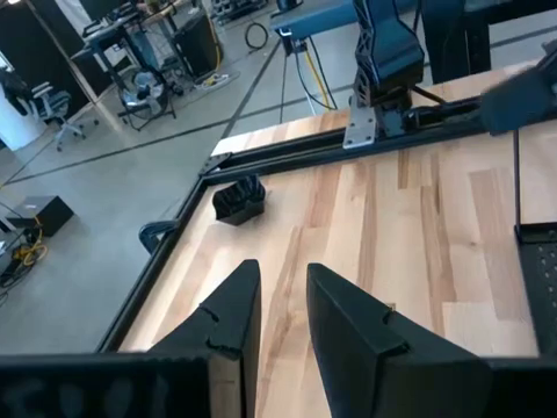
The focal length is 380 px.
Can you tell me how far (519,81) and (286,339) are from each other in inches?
12.37

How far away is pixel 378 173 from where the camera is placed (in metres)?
0.566

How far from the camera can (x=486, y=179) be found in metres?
0.479

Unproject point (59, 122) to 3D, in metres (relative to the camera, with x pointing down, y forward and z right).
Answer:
(-1.083, 4.492, -2.740)

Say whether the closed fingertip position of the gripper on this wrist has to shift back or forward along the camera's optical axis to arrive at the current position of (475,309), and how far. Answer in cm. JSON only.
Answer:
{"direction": "forward", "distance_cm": 25.3}

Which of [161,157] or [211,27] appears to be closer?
[161,157]

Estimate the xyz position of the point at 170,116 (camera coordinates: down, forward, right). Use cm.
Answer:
(-97.0, 388.0, -114.7)

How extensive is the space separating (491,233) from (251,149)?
1.502ft

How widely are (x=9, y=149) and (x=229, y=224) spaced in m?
5.285

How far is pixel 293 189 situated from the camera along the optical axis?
619mm

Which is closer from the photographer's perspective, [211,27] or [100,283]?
[100,283]

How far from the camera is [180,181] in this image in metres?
2.683

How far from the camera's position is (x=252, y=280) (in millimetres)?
90

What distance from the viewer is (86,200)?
310.8 centimetres

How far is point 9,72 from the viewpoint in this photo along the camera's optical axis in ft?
12.761

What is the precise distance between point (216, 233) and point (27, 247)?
9.217 ft

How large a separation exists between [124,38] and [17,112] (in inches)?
67.99

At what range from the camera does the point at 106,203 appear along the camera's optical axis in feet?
9.531

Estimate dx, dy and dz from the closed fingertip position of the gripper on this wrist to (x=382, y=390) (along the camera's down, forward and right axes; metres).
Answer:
(0.009, -0.050, 0.014)

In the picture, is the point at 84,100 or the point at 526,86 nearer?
the point at 526,86

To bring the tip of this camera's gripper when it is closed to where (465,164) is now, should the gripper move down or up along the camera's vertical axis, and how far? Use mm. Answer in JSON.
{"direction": "up", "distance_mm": 79}

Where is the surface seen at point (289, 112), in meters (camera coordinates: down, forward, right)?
(-0.724, 2.829, 0.075)

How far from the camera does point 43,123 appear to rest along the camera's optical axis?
449.9 centimetres

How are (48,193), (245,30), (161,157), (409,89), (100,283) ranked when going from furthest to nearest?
(245,30) > (48,193) > (161,157) > (100,283) > (409,89)

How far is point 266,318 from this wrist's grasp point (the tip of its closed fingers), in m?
0.354

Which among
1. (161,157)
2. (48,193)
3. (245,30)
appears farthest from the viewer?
(245,30)

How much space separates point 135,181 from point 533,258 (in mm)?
2983
